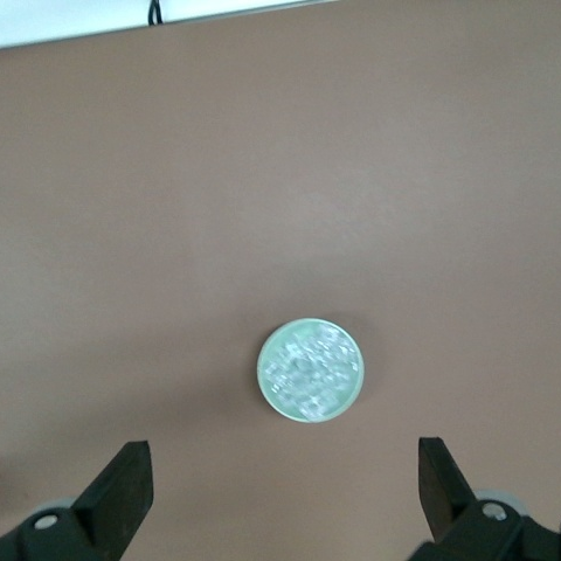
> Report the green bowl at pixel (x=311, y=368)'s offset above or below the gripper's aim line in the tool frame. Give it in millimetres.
down 101
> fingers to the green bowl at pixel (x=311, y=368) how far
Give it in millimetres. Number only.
426
